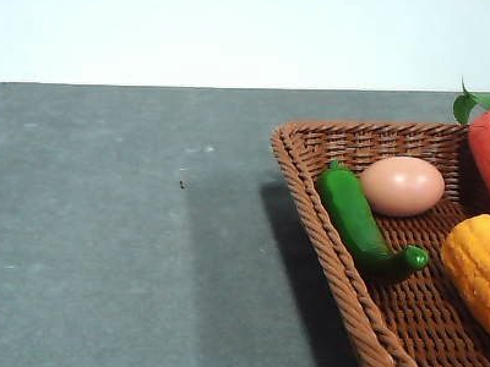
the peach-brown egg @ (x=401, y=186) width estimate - 5.9 cm.
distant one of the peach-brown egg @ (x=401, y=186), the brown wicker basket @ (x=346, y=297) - The peach-brown egg.
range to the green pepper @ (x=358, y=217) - 36.1 cm.
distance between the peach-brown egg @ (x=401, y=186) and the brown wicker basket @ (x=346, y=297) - 18.0 cm.
